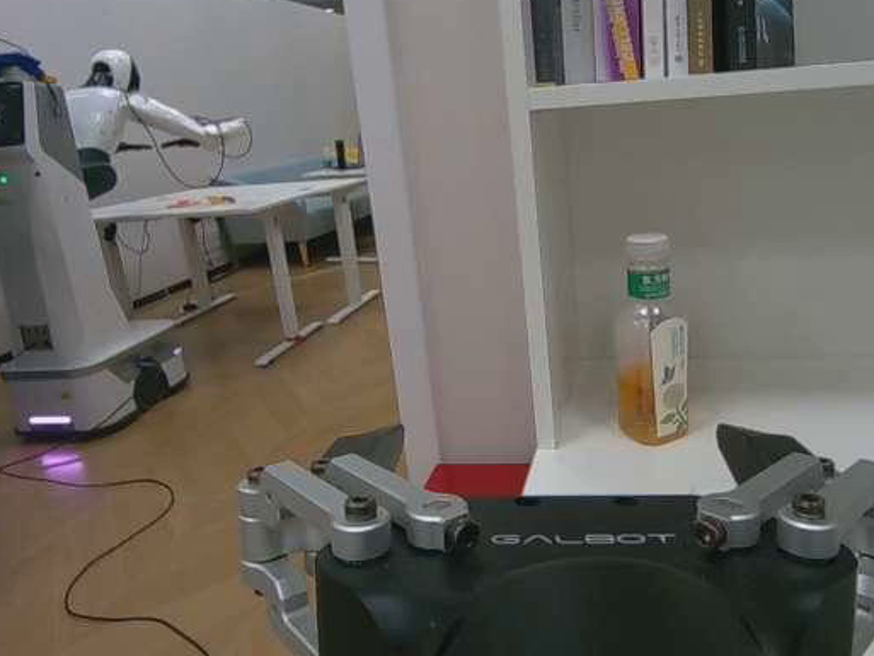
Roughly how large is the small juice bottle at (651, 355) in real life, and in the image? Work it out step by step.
Real size ≈ 19.9 cm
Edges: (646, 234), (655, 443)
Size in pixels = √((655 - 646)² + (443 - 234)²) = 209 px
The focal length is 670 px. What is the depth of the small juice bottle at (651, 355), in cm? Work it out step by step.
Depth = focal length · real size / size in pixels = 670 · 19.9 / 209 = 63.8 cm
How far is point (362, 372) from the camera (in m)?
2.862
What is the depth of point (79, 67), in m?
3.778
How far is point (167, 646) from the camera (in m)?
1.423
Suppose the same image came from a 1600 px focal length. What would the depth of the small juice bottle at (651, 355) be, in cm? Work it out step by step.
Depth = focal length · real size / size in pixels = 1600 · 19.9 / 209 = 152.3 cm
